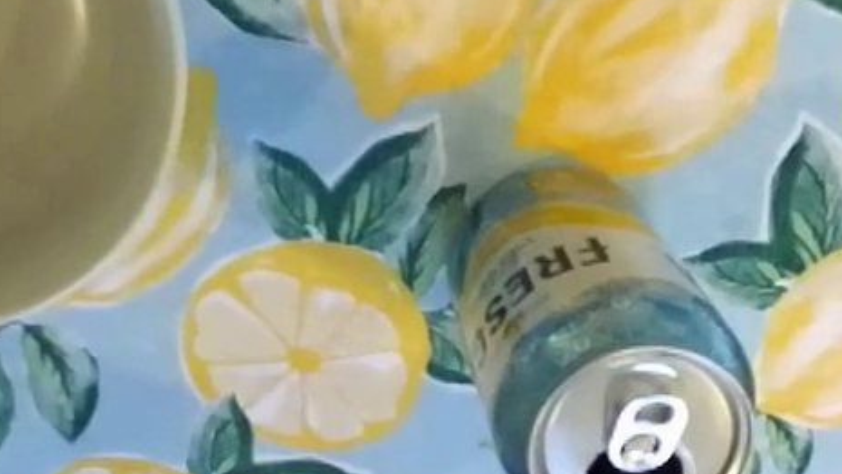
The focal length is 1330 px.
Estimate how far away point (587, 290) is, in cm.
31.9
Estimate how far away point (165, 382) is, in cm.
42.7
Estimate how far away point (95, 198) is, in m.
0.353
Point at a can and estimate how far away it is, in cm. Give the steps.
Position in the image: (605, 355)
Opposite edges: (478, 391), (716, 311)
Span in pixels = √((716 − 478)² + (391 − 311)²) = 251 px
True span ≈ 6.0 cm
Depth = focal length × true span / span in pixels = 1330 × 6.0 / 251 = 31.8 cm
